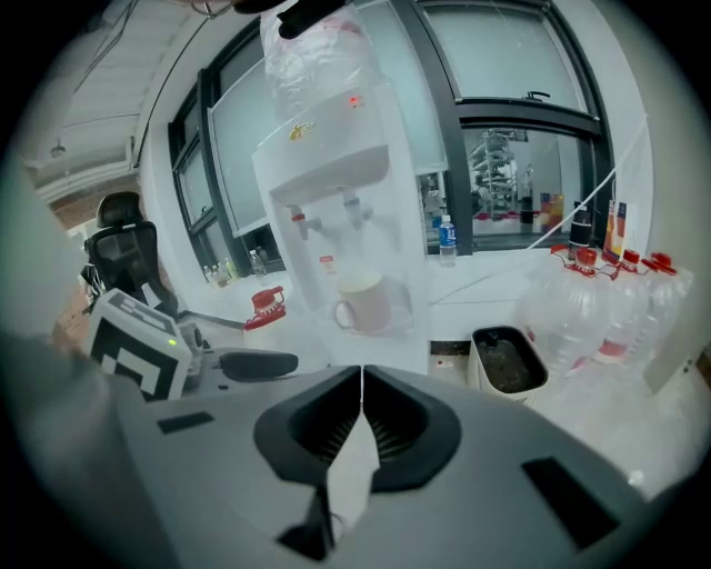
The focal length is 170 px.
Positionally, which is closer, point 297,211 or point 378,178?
point 378,178

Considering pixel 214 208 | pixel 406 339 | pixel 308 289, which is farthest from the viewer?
pixel 214 208

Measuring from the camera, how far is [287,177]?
25.6 cm

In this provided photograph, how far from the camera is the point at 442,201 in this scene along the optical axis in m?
0.768

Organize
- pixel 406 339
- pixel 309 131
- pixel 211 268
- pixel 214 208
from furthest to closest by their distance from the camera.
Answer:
pixel 211 268, pixel 214 208, pixel 406 339, pixel 309 131

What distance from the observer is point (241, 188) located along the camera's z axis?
3.356 feet

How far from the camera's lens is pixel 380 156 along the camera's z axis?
0.205 meters

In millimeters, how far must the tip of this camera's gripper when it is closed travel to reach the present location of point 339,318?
273

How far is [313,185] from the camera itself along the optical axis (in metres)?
0.264

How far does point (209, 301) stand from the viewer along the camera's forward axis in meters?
1.138

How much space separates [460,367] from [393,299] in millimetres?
577

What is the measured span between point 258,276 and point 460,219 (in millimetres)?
1117

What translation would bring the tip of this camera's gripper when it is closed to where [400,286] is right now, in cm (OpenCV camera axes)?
(8.6, -5.0, 20.9)

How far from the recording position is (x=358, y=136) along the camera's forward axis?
0.191m

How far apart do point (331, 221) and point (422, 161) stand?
2.225 feet

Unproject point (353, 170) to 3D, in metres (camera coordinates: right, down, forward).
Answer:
(-0.008, -0.177, 0.232)

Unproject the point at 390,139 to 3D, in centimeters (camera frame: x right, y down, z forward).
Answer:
(4.3, -19.8, 18.5)

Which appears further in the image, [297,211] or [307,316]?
[307,316]

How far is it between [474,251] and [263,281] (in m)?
1.179

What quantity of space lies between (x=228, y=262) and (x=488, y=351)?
6.188 ft

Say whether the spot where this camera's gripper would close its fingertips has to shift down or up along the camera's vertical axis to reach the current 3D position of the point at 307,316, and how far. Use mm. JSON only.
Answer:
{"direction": "down", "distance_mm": 29}

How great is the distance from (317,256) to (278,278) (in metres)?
0.838

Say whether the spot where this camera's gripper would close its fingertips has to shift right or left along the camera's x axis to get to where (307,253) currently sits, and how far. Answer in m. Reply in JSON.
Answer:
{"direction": "left", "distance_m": 0.108}

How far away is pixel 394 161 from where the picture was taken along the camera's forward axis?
0.200 meters

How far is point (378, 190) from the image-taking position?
251 millimetres

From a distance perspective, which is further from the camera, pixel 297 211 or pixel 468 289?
pixel 468 289

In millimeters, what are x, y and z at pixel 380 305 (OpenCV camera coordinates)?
(36, 35, 284)
